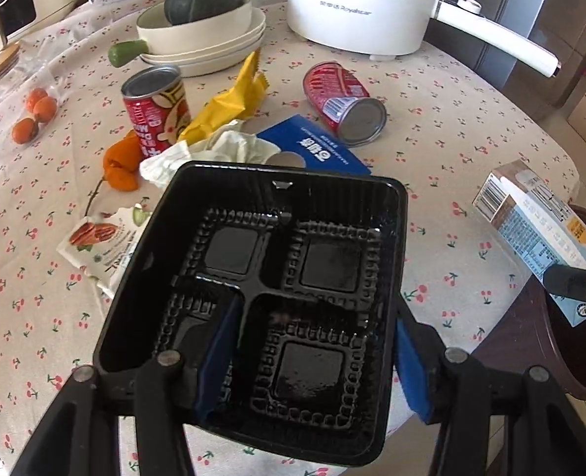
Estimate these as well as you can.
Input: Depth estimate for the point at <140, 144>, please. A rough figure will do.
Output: 0.23 m.
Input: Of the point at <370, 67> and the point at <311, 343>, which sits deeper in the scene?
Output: The point at <370, 67>.
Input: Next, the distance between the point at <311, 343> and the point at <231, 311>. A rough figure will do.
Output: 0.04 m.
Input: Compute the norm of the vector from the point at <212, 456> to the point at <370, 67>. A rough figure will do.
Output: 0.44 m.
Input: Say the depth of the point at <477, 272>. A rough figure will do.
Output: 0.20 m.
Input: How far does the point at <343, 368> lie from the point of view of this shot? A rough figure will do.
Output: 0.12 m.
